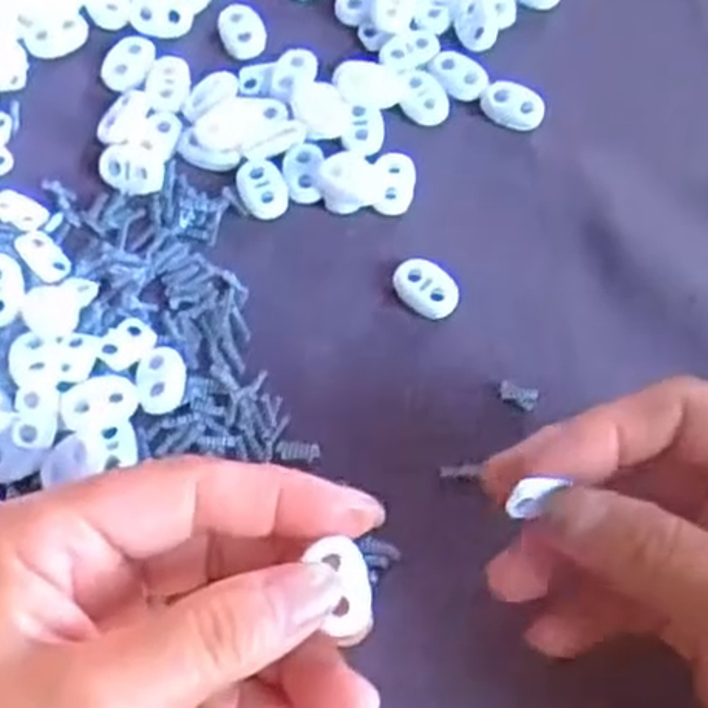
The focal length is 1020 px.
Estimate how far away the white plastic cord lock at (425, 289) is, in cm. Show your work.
Endpoints: (397, 265), (453, 311)
Physical span ≈ 2.4 cm
Span in pixels = √((453 - 397)² + (311 - 265)²) = 72 px
Distance from the camera = focal length × physical span / span in pixels = 1020 × 2.4 / 72 = 34.0 cm
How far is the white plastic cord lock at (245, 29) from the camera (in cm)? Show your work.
Endpoints: (242, 4), (242, 61)
Physical span ≈ 2.1 cm
Span in pixels = 61 - 4 = 57 px
Distance from the camera = focal length × physical span / span in pixels = 1020 × 2.1 / 57 = 37.6 cm
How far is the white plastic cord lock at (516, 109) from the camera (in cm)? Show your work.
Endpoints: (479, 106), (545, 106)
Physical span ≈ 2.3 cm
Span in pixels = 545 - 479 = 66 px
Distance from the camera = focal length × physical span / span in pixels = 1020 × 2.3 / 66 = 35.5 cm
